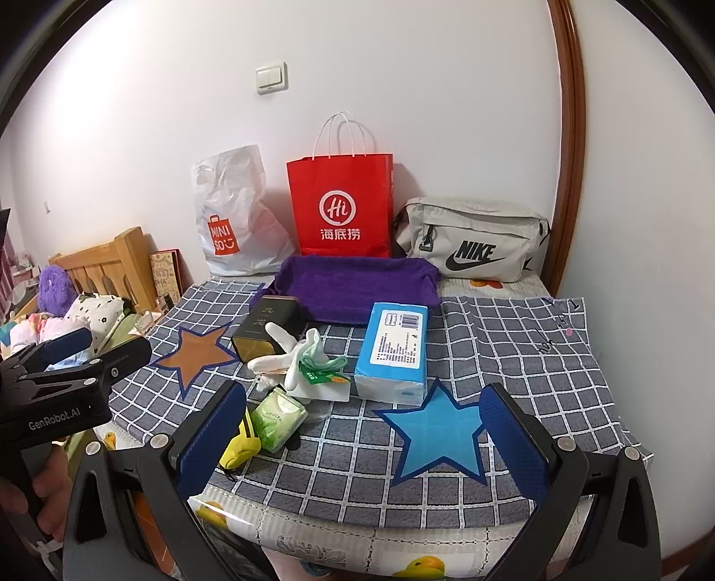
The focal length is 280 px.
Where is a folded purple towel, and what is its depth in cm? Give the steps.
Position in the image: (353, 286)
Endpoints: (263, 288), (437, 293)
Apparent span = sqrt((437 - 263)^2 + (293 - 288)^2) = 174 px
Real span ≈ 35.6 cm
Distance from the camera = focal length * real span / apparent span = 280 * 35.6 / 174 = 57.3 cm
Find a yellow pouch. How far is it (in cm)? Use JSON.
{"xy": [241, 442], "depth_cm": 26.3}
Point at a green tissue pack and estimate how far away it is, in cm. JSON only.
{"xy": [277, 418], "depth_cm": 30.7}
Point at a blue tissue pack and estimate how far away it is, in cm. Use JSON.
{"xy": [395, 353], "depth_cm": 35.9}
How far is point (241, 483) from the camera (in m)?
0.254
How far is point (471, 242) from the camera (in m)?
0.573
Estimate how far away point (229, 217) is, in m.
0.552
